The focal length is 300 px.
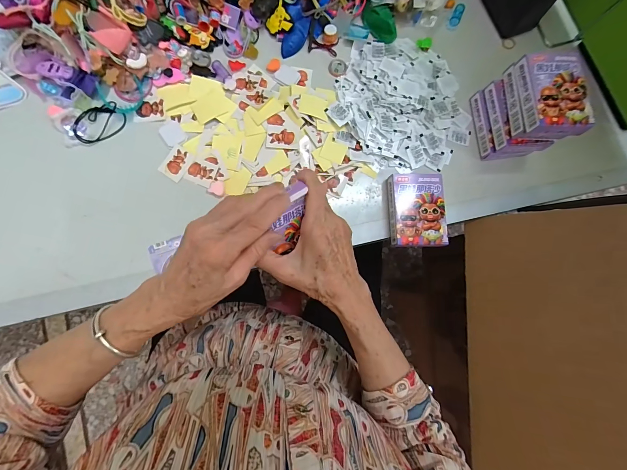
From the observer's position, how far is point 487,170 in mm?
412

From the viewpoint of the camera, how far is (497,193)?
0.410 metres

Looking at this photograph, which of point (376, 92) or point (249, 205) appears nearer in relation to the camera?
point (249, 205)

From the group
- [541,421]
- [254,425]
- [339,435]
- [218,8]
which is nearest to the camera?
[254,425]

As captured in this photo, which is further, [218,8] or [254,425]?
[218,8]

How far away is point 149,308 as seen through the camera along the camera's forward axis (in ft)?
0.831

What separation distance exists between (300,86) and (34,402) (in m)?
0.414

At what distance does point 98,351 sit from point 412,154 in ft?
1.303

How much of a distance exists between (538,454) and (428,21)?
57.0cm

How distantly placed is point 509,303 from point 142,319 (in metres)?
0.421

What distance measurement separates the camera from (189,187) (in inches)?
14.29

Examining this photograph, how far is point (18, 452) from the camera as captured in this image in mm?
222

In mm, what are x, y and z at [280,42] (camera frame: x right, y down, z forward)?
(-44, -259, 397)

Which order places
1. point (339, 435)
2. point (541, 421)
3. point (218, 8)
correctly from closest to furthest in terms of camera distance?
1. point (339, 435)
2. point (541, 421)
3. point (218, 8)

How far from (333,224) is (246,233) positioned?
0.084 meters

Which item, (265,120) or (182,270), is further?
(265,120)

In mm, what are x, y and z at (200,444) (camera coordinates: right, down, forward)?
(-77, 144, 203)

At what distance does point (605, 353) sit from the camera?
304mm

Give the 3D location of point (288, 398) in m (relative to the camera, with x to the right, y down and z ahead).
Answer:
(-0.023, 0.150, 0.271)

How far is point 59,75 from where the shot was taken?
35.0cm

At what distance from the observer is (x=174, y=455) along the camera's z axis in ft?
0.649

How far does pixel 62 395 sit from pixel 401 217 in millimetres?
370

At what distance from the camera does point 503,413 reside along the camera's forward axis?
1.198ft
